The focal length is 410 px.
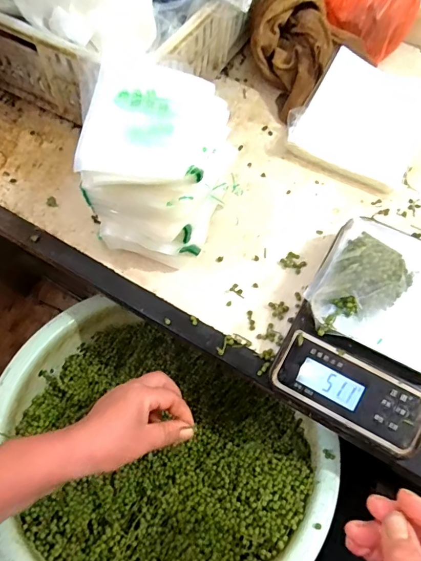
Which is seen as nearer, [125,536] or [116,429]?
[116,429]

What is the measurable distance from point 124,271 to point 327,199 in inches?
10.69

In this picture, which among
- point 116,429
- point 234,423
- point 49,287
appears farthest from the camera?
point 49,287

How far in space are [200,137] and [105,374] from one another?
331 mm

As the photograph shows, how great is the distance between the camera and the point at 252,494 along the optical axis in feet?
1.451

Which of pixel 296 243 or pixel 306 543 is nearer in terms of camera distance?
pixel 306 543

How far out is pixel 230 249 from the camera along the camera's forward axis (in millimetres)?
488

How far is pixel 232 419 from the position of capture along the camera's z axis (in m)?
0.532

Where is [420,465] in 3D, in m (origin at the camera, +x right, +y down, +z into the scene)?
(0.200, 0.176, 0.393)

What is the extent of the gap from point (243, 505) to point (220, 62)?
0.592 metres

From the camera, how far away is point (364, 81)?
60.1 centimetres

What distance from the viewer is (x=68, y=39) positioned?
47.3 cm

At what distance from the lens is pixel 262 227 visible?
507mm

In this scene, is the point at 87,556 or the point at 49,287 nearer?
the point at 87,556

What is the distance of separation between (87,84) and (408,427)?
446mm

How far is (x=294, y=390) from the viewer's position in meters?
0.404

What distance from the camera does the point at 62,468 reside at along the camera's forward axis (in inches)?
13.43

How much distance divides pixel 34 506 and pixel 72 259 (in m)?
0.258

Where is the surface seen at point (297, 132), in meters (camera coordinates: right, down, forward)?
(0.115, -0.194, 0.542)

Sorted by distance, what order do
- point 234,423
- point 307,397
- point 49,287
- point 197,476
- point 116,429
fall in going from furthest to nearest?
point 49,287 → point 234,423 → point 197,476 → point 307,397 → point 116,429

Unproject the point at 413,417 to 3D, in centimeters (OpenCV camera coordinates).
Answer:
(18.8, 12.8, 38.3)

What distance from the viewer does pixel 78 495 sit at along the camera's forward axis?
43.2cm

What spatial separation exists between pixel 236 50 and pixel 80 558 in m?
0.705
